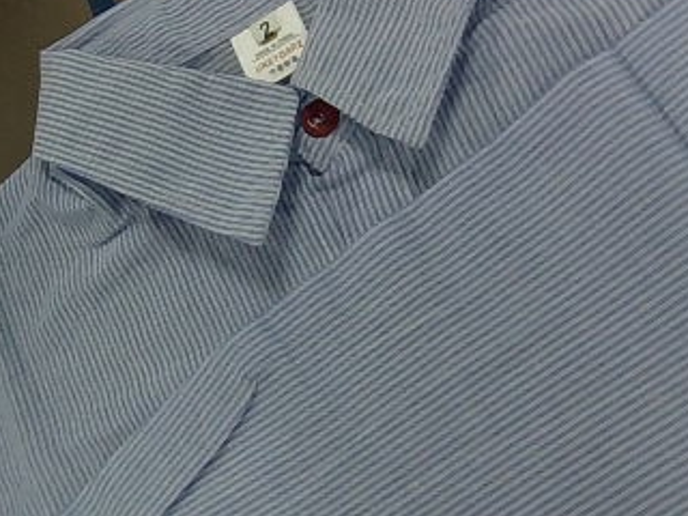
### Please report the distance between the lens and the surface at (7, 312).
Looks like 361 mm.

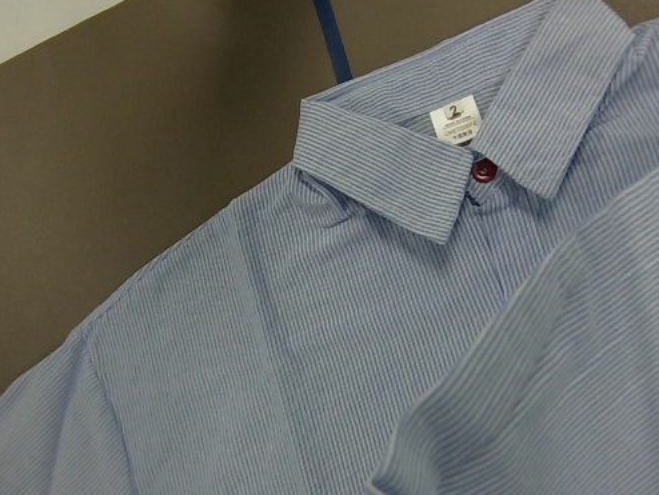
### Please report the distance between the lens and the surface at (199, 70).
Looks like 408 mm.

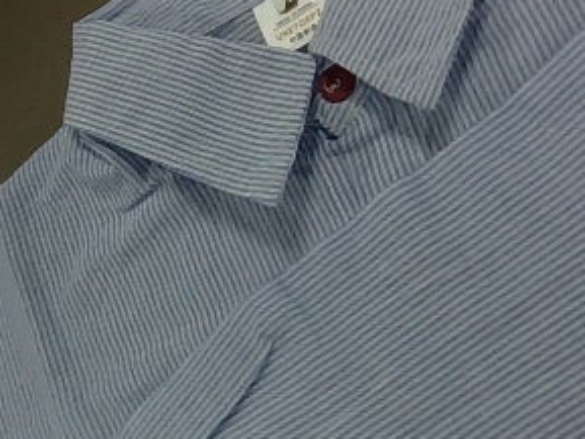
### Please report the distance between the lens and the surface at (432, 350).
Looks like 289 mm.

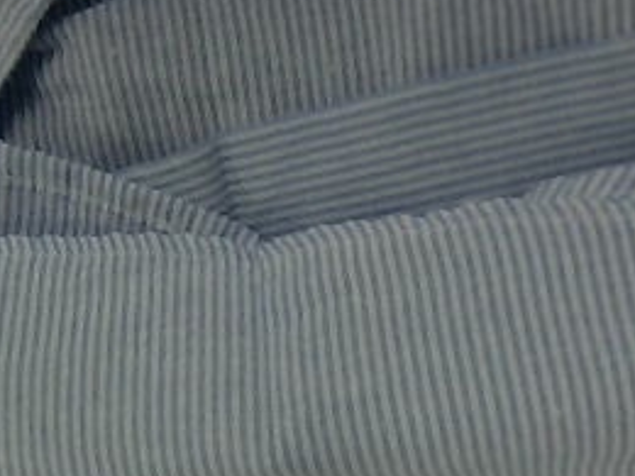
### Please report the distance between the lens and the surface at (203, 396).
Looks like 188 mm.

